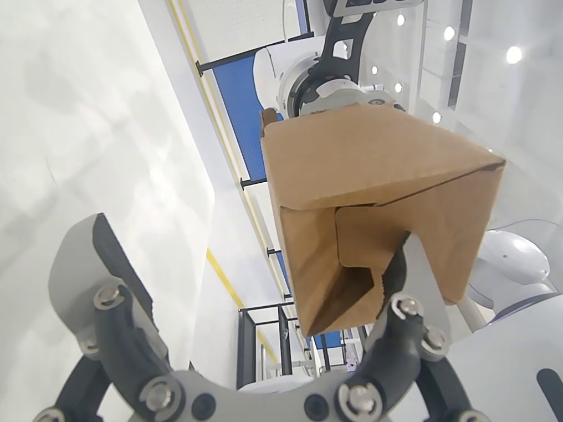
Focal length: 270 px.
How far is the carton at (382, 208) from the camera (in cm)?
9.4
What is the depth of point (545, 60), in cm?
275.7
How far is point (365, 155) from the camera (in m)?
0.103
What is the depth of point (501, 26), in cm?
314.9
